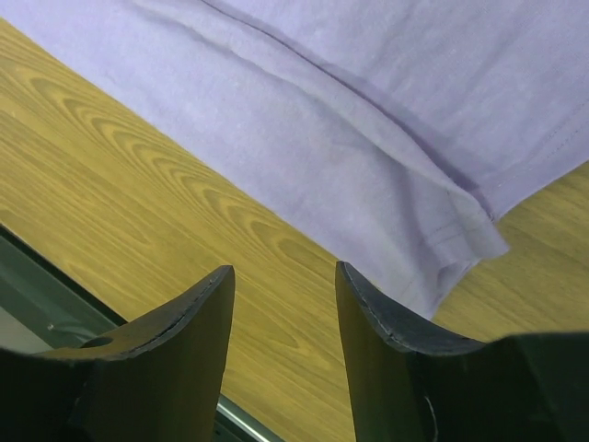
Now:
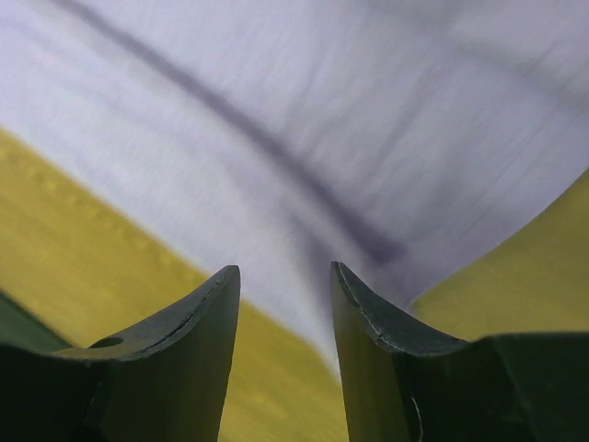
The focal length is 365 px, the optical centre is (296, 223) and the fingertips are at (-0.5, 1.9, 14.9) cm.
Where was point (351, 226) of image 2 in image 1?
[433, 155]
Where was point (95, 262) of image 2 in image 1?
[145, 211]
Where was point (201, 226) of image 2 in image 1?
[272, 163]
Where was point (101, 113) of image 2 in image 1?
[183, 49]
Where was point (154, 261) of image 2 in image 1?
[212, 207]
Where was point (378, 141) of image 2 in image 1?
[468, 71]
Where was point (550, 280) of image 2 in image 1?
out of view
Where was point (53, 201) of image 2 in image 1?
[108, 146]
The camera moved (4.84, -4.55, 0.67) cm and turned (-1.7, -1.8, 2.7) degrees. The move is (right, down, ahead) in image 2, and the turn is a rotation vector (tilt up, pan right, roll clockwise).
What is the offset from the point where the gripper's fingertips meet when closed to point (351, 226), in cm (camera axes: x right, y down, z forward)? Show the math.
Match in image 1: (433, 155)
Lens distortion: small
With the camera's turn undone = (433, 155) rotated by (1.7, 1.8, -2.7) degrees = (443, 136)
Shift in x = 443 − 351 = 92 px
Pixels from centre = 443 − 296 = 147 px
Depth = (focal length × move right − pixels from centre × move ahead) / shift = (365 × 4.84 − 147 × 0.67) / 92 = (1766.6 − 98.49) / 92 = 1668.11 / 92 = 18.1 cm
Right of the camera = (x − centre x) × depth / focal length = (351 − 296) × 18.1 / 365 = 2.7 cm
Down from the camera = (y − centre y) × depth / focal length = (226 − 223) × 18.1 / 365 = 0.1 cm
Offset = (right, down, depth) − fingertips = (2.7, 0.1, 18.1) − (-0.5, 1.9, 14.9) = (3.2, -1.8, 3.2) cm
Between the fingers? no
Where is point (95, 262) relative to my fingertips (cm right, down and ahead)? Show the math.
Match in image 1: (145, 211)
Lens distortion: small
With the camera's turn undone = (145, 211) rotated by (1.7, 1.8, -2.7) degrees = (157, 207)
Shift in x = 157 − 95 = 62 px
Pixels from centre = 157 − 296 = -139 px
Depth = (focal length × move right − pixels from centre × move ahead) / shift = (365 × 4.84 − (-139) × 0.67) / 62 = (1766.6 − (-93.13)) / 62 = 1859.73 / 62 = 30.0 cm
Right of the camera ≈ -16.7 cm
Down from the camera ≈ 3.2 cm
Offset = (right, down, depth) − fingertips = (-16.7, 3.2, 30.0) − (-0.5, 1.9, 14.9) = (-16.2, 1.3, 15.1) cm
Between the fingers? no
